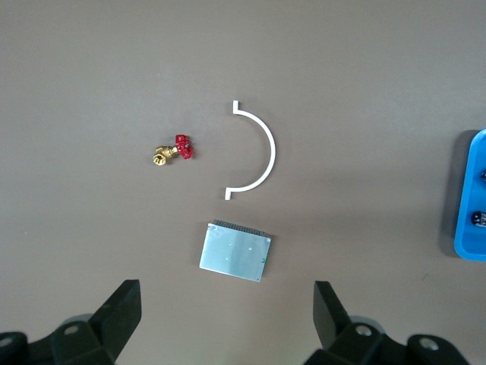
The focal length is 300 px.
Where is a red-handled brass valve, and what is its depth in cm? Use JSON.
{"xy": [183, 147], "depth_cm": 56.8}
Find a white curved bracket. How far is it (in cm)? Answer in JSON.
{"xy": [237, 112], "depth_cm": 57.8}
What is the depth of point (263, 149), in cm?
60.4
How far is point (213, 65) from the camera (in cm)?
58.4
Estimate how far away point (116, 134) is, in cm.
61.3
